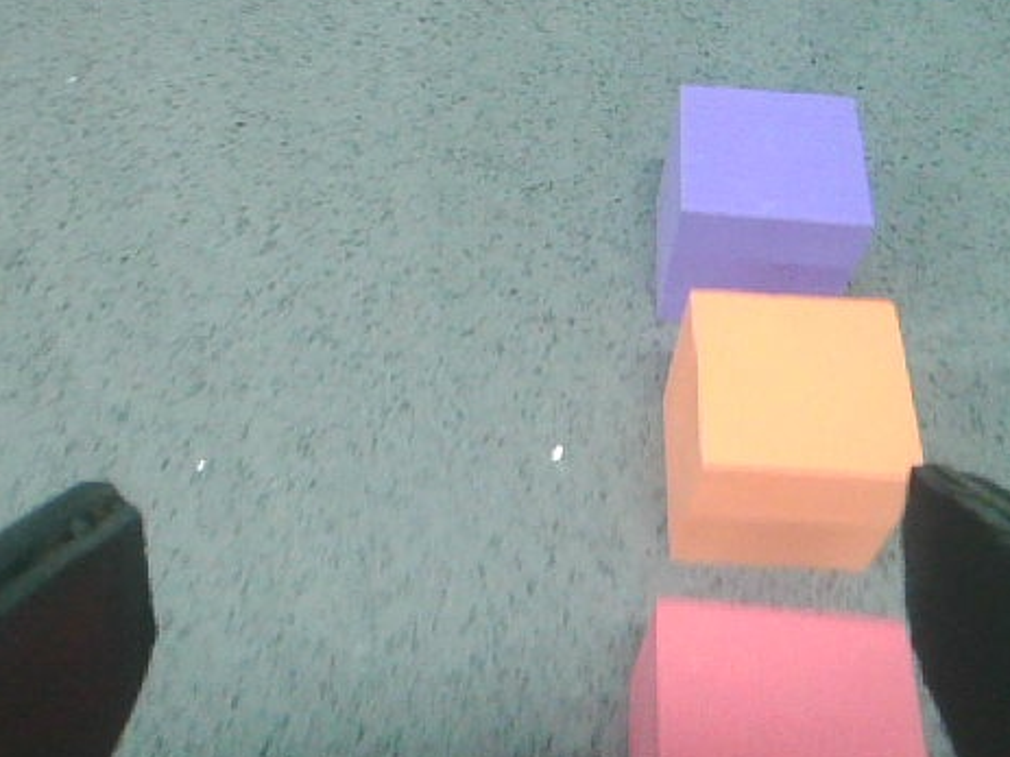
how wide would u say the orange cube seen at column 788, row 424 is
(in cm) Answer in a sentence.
My estimate is 8 centimeters.
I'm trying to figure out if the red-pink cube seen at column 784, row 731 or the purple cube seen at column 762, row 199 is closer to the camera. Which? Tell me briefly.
Looks like the red-pink cube.
